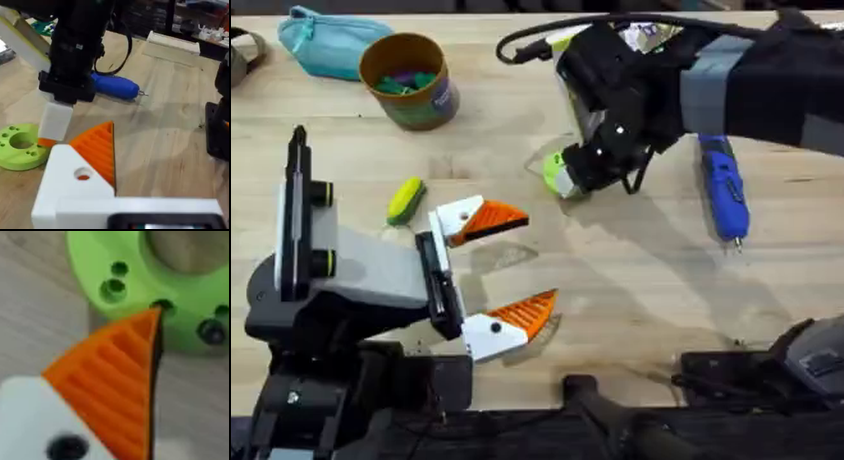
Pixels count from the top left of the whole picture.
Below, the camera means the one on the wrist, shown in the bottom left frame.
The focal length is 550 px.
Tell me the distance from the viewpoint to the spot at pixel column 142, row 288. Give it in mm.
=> 194 millimetres
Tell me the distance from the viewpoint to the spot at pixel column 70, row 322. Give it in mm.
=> 227 millimetres
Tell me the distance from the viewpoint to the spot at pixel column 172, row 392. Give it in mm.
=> 234 millimetres
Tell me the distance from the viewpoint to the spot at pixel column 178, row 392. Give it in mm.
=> 233 millimetres
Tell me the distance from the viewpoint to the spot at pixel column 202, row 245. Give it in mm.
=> 201 millimetres
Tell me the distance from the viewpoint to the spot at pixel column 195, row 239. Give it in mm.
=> 201 millimetres
